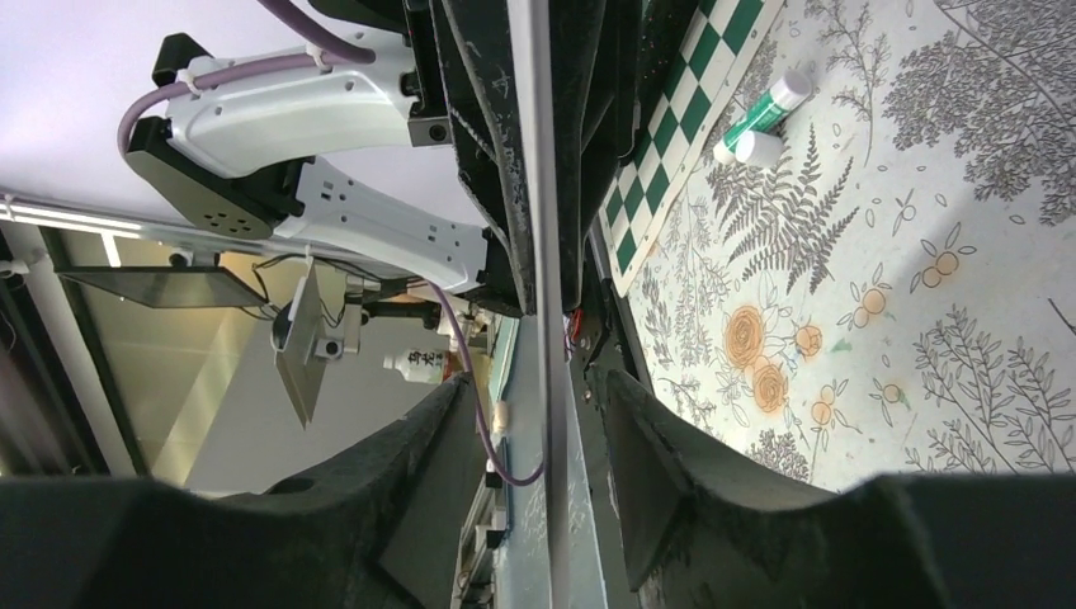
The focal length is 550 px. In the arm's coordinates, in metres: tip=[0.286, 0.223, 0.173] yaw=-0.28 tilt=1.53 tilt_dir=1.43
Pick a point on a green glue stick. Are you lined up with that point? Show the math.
Green glue stick: pixel (789, 89)
Going straight down, the gripper lands at: (1005, 434)
Offset right in the image ≈ -0.019 m
Offset up in the image ≈ 0.206 m
Image right, in the arm's axes = (cos(yaw), sin(yaw)) = (cos(-0.28), sin(-0.28)) = (0.961, -0.276)
Image up, in the arm's axes = (-sin(yaw), cos(yaw)) = (0.276, 0.961)
Move = offset right * image right + offset up * image up = -0.019 * (0.961, -0.276) + 0.206 * (0.276, 0.961) = (0.039, 0.203) m
Goal = tip + move = (0.286, 0.223) + (0.039, 0.203) = (0.325, 0.426) m
Distance to move = sqrt(0.039^2 + 0.203^2) = 0.207 m
Lined up (within 0.02 m)? 0.207 >= 0.02, so no
